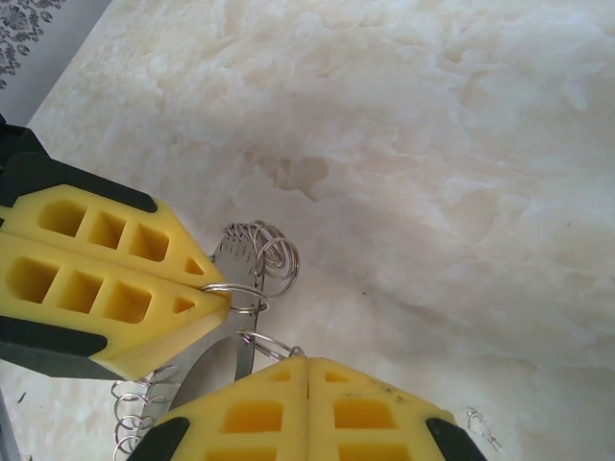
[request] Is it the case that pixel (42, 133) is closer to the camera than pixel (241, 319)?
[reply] nope
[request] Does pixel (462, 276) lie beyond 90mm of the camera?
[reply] yep
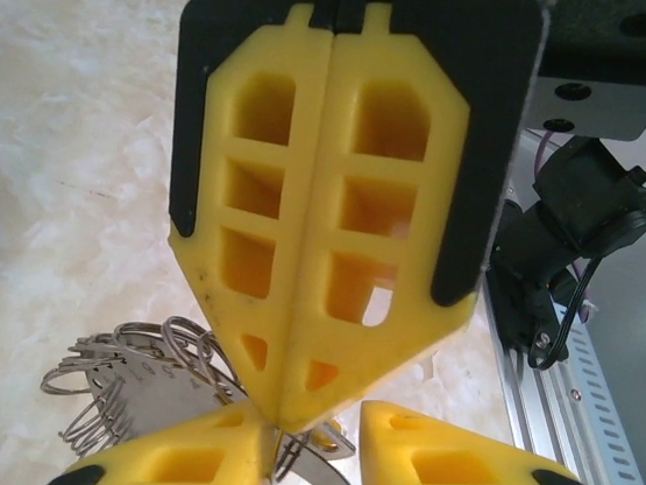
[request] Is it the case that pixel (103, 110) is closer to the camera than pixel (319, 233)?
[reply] nope
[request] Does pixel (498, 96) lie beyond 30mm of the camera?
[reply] yep
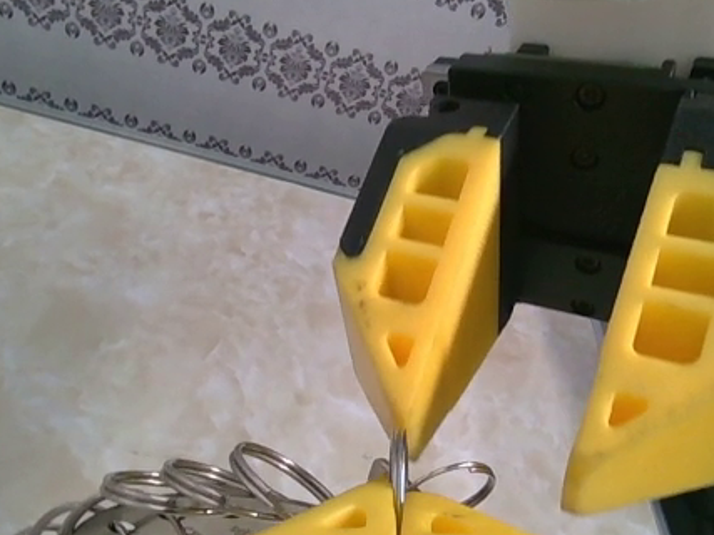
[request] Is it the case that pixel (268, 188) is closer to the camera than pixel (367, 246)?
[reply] nope
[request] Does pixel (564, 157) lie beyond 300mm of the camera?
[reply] nope
